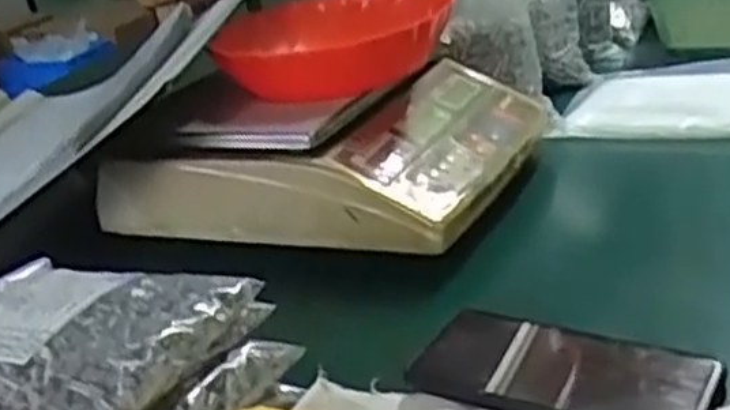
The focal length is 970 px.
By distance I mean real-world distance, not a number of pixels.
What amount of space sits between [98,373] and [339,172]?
0.29m

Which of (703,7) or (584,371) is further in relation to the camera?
(703,7)

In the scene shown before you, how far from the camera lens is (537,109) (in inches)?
34.50

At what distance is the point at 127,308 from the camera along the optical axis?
0.51 metres

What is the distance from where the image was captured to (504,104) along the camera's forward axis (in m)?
0.86

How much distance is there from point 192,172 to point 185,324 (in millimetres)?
287

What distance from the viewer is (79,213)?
96.2 centimetres

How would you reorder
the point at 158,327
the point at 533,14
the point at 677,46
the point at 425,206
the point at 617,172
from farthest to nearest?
1. the point at 677,46
2. the point at 533,14
3. the point at 617,172
4. the point at 425,206
5. the point at 158,327

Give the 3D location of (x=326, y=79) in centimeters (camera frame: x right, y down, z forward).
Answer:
(-3.2, -10.3, 79.4)

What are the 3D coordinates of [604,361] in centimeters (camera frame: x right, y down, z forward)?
(13.4, 8.8, 54.8)

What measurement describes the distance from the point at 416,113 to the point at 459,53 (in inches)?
6.08

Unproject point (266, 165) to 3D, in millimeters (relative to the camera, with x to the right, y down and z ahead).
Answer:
(-75, -30, 734)

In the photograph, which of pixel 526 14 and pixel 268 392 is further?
pixel 526 14

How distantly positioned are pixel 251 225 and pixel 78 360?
286mm

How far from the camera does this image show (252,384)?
534 mm

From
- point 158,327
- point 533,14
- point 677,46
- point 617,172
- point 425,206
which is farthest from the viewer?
point 677,46

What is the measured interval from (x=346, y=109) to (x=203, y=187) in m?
0.13

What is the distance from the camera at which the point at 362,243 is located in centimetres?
72.1

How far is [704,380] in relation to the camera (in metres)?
0.51

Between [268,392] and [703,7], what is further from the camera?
[703,7]

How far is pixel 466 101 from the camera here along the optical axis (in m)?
0.85

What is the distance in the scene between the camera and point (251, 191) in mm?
741

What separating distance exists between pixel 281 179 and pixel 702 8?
55.4 cm
